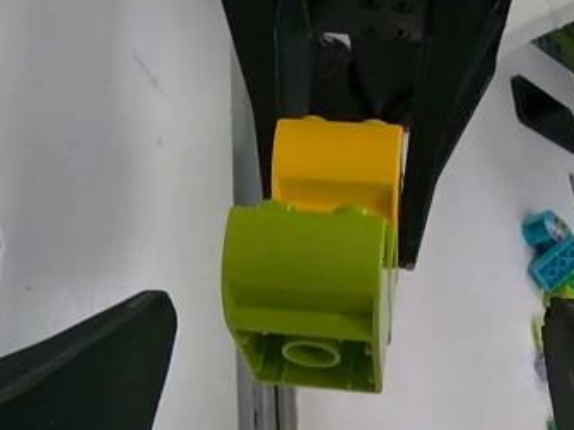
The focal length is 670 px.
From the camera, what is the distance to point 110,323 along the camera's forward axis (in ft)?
0.42

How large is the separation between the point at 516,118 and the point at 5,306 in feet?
2.21

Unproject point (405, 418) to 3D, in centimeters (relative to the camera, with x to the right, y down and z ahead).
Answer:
(9.6, 16.5, 53.1)

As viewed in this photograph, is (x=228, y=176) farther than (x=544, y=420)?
No

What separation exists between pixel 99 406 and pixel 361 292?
51 millimetres

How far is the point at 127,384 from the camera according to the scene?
0.422 feet

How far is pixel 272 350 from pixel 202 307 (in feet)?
1.01

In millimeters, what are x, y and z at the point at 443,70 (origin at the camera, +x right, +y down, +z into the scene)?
(40, -37, 167)

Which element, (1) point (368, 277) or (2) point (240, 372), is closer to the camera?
(1) point (368, 277)

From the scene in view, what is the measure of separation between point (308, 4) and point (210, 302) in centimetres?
28.9

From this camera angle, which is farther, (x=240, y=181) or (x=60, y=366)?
(x=240, y=181)

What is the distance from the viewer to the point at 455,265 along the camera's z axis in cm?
65.0

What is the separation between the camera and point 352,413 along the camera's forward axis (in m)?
0.50

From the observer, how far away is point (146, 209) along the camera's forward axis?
18.07 inches

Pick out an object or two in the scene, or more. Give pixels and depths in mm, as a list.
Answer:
- lime brick (311,290): 132 mm
- yellow brick (339,168): 166 mm

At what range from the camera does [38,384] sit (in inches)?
3.87

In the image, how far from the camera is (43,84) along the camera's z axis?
0.45 m

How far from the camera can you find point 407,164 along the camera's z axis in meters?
0.18
